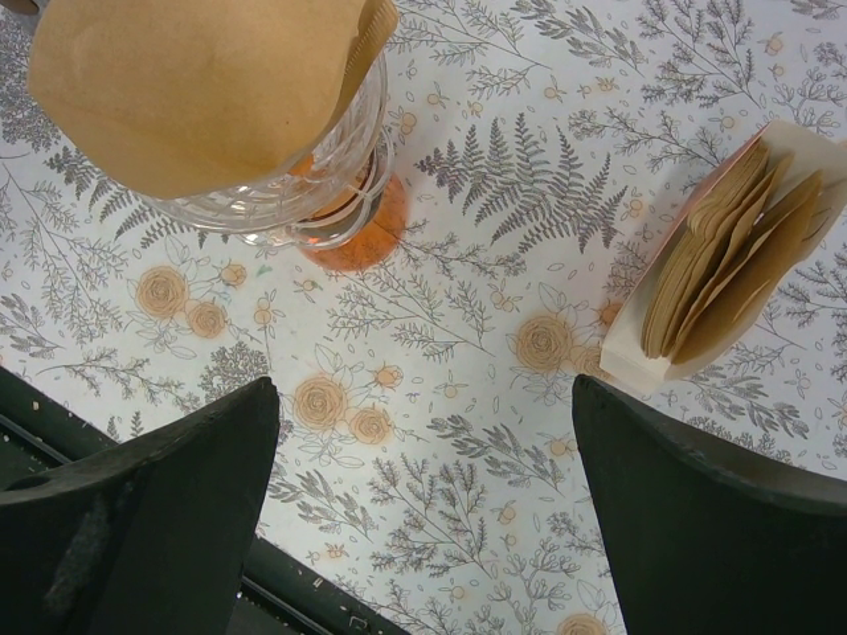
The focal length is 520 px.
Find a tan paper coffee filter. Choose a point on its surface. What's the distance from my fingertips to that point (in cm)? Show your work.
Where the fingertips would meet: at (422, 390), depth ≈ 14.9 cm
Tan paper coffee filter: at (187, 98), depth ≈ 15.0 cm
Forward = object depth - fingertip depth = 15.0 - 14.9 = 0.1 cm
Right of the fingertips ≈ -6.9 cm
Down from the fingertips ≈ -8.5 cm
Total distance = sqrt(forward^2 + right^2 + down^2) = sqrt(0.1^2 + (-6.9)^2 + (-8.5)^2) = 10.9 cm
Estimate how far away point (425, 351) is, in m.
0.386
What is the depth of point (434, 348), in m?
0.386
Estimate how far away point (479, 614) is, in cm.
38.0
